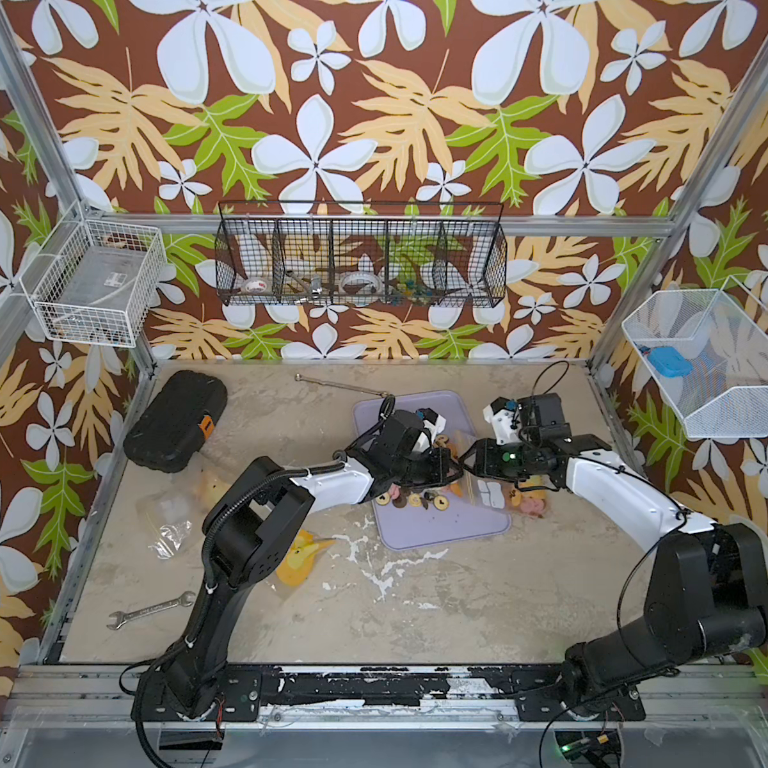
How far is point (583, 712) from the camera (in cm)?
70.0
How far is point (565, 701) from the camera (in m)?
0.729
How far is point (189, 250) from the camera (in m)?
1.016
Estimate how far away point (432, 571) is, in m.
0.888
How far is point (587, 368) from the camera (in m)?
1.251
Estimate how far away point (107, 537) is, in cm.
93.3
